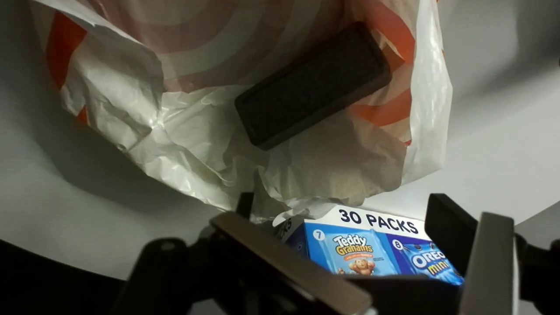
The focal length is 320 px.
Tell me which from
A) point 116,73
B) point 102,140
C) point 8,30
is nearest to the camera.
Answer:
point 116,73

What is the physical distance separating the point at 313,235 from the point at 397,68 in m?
0.218

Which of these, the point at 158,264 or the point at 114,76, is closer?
the point at 158,264

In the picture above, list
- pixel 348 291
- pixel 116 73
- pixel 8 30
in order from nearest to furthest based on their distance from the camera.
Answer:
pixel 348 291 → pixel 116 73 → pixel 8 30

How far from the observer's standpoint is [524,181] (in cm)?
44.3

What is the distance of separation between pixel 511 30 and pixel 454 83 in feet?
0.205

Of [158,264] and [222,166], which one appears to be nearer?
[158,264]

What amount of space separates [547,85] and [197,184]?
1.215 ft

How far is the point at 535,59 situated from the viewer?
1.024 ft

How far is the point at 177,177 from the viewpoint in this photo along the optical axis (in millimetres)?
288

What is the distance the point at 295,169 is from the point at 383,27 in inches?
5.25

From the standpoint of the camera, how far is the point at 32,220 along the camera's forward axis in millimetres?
430

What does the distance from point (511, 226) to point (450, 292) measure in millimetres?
45

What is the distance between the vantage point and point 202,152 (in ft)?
0.963

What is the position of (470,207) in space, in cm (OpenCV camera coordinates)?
(28.1, 7.2, 47.9)

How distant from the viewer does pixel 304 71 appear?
0.268 m

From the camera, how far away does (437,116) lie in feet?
0.656

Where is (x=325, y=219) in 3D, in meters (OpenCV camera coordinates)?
(0.056, 0.077, 0.410)

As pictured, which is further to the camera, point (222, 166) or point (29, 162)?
point (29, 162)

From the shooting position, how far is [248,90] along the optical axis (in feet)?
0.926

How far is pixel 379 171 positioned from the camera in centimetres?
23.7

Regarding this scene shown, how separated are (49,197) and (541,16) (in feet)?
1.843

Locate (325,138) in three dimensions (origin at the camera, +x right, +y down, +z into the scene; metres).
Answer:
(0.038, -0.018, 0.277)
